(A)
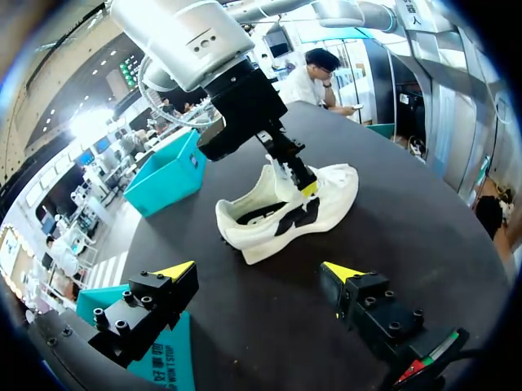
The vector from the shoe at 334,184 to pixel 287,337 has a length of 25.7 cm.
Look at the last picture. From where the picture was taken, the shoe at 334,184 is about 27.4 cm away.
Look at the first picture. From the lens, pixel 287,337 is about 19.0 cm away.
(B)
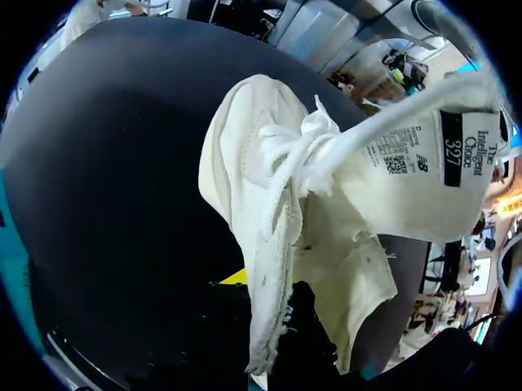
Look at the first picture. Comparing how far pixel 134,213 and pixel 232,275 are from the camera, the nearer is pixel 232,275.
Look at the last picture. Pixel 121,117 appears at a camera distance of 16.4 cm.
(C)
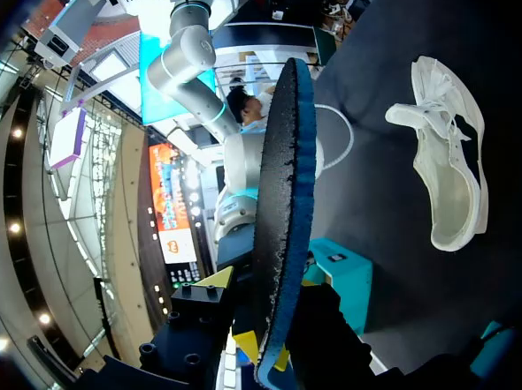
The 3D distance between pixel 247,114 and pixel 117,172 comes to 526.1 cm.
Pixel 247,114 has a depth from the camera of 116.2 cm.
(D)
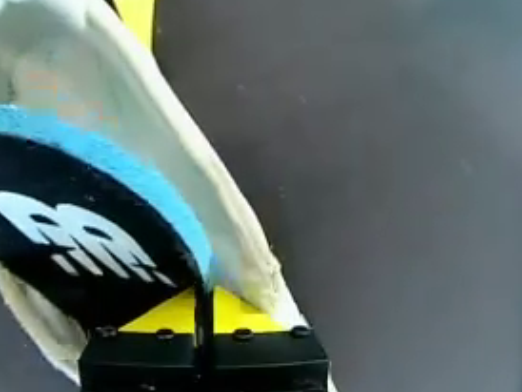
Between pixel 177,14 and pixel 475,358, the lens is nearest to pixel 177,14.
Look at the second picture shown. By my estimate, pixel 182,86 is 20.4 cm from the camera.
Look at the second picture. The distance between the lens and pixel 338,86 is 148.8 cm.
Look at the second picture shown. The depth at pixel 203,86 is 21.7 cm.
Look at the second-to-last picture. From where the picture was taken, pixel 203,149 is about 612.2 cm away.
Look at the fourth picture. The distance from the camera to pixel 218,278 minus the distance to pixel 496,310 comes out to -15.5 cm.
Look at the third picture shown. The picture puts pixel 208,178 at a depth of 666.6 cm.
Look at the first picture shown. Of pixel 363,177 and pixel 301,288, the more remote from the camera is pixel 363,177.
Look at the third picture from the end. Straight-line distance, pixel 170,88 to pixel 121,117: 8.7 cm.
